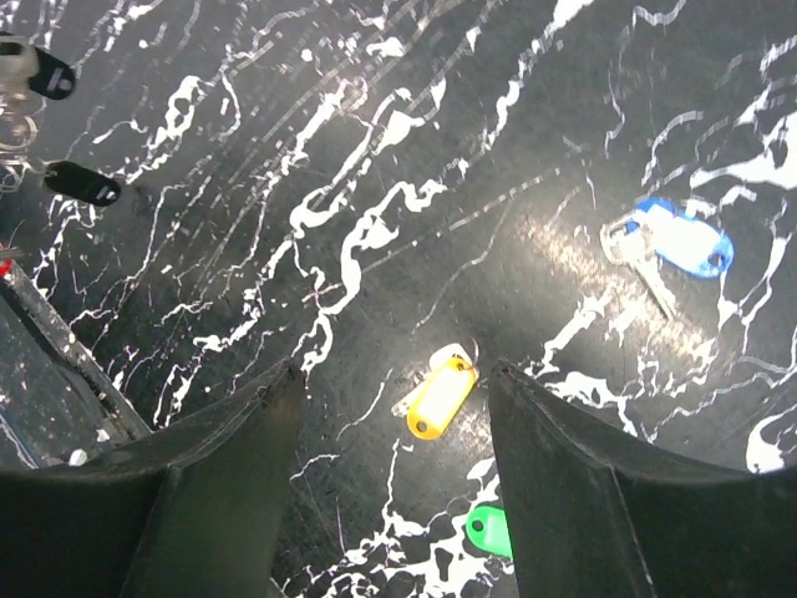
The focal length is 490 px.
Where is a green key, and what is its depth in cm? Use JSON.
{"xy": [488, 532], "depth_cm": 24.9}
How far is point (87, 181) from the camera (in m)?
0.31
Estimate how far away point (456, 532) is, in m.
0.26
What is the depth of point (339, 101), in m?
0.29
